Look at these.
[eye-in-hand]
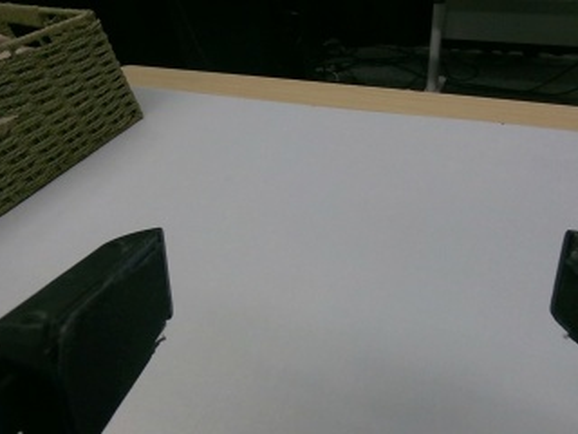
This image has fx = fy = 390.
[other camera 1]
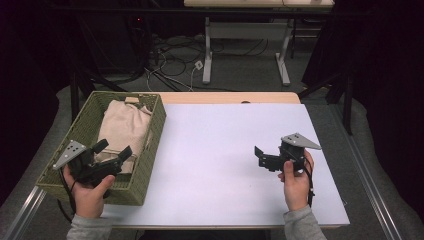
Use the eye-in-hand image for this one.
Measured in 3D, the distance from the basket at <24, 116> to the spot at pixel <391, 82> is 164.1 centimetres.
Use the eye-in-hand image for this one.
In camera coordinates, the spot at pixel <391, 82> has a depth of 175.4 centimetres.
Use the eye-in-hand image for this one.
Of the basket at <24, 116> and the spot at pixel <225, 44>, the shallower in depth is the basket at <24, 116>.
